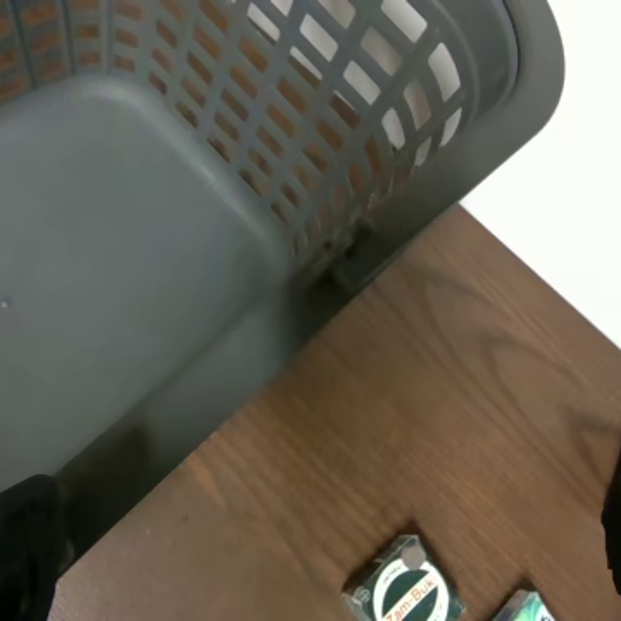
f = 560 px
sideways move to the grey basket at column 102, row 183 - 159 mm to the left
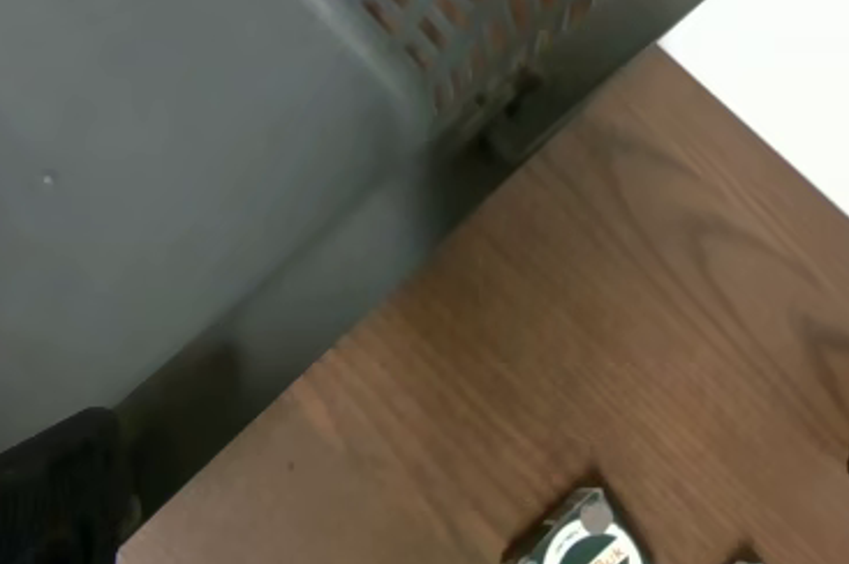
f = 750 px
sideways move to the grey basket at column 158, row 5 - 169 mm to the left
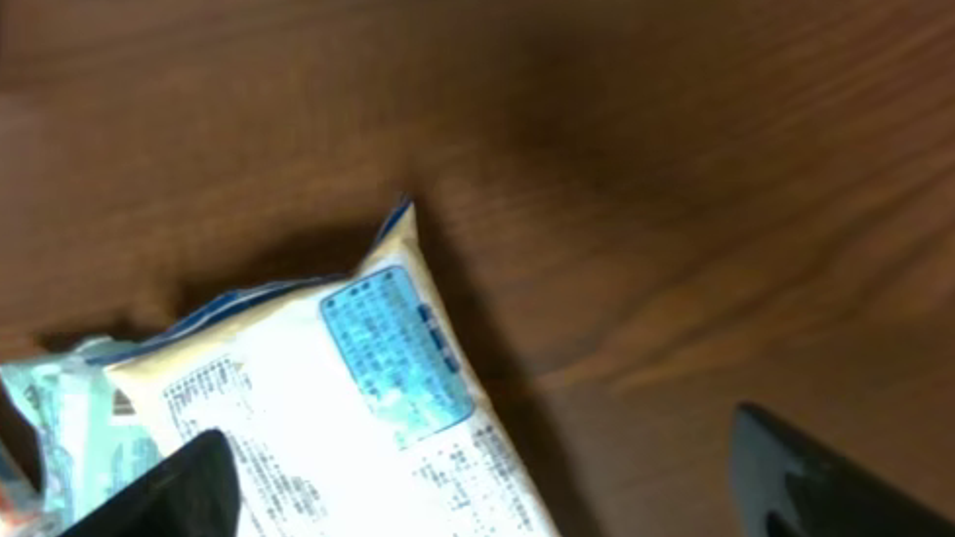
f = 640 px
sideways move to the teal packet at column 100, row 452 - 141 mm to the left
